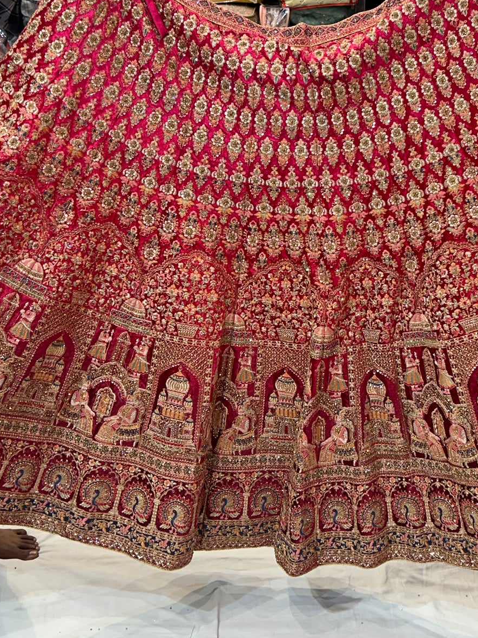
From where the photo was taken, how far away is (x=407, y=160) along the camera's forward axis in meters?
1.59

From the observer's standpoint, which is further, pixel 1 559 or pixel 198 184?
pixel 1 559

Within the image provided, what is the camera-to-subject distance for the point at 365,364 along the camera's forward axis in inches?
64.8

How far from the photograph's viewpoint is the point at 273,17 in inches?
128

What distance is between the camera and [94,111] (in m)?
1.66

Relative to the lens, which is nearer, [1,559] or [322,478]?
[322,478]

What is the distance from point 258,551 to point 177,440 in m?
0.58

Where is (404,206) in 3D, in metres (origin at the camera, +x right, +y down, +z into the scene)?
(0.35, -0.24, 1.59)

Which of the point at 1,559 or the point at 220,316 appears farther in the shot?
the point at 1,559

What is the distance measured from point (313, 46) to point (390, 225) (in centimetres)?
45

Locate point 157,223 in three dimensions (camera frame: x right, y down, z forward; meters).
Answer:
(-0.17, -0.21, 1.65)

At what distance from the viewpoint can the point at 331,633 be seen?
177cm

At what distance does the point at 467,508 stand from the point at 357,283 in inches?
20.6

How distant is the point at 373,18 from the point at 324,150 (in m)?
0.35

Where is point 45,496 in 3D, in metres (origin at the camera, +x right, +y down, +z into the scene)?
(-0.41, 0.38, 1.71)

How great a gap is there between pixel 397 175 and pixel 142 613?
3.80 feet

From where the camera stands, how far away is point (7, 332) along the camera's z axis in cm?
162

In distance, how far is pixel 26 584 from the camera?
1952 mm

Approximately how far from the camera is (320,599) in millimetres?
1874

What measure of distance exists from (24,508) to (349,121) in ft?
3.55

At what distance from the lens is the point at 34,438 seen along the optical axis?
1687mm
